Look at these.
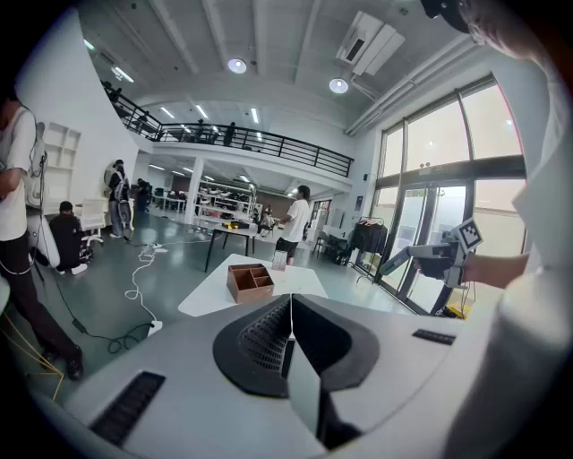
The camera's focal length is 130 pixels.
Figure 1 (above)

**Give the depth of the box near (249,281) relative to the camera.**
Roughly 65 centimeters from the viewpoint.

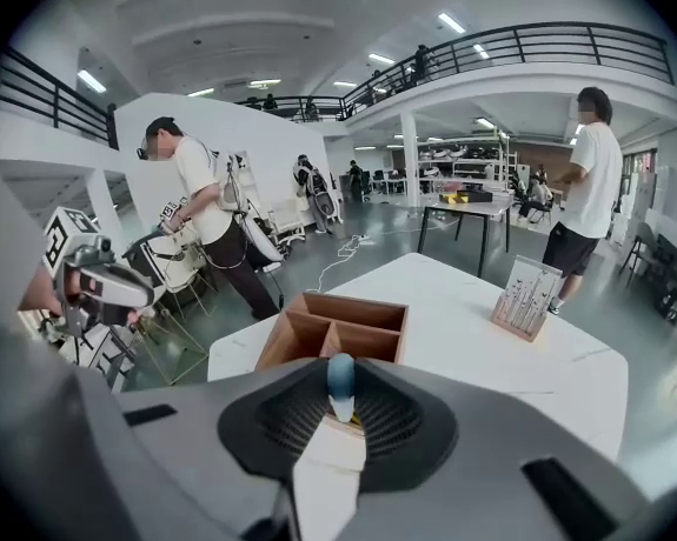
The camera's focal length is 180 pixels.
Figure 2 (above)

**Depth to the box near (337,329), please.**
It's 25 centimeters away.

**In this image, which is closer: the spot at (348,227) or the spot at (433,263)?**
The spot at (433,263) is closer.

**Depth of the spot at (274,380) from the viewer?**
That's 7 centimeters.

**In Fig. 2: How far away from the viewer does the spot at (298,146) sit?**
I'd estimate 330 centimeters.

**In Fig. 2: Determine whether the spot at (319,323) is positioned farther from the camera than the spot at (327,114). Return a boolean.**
false

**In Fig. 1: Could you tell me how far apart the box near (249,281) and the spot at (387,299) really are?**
Around 292 centimeters.

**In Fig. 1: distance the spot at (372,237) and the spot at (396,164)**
I get 227 centimeters.

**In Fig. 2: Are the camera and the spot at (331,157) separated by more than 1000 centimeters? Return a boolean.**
false

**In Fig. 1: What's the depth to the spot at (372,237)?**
I'd estimate 282 centimeters.

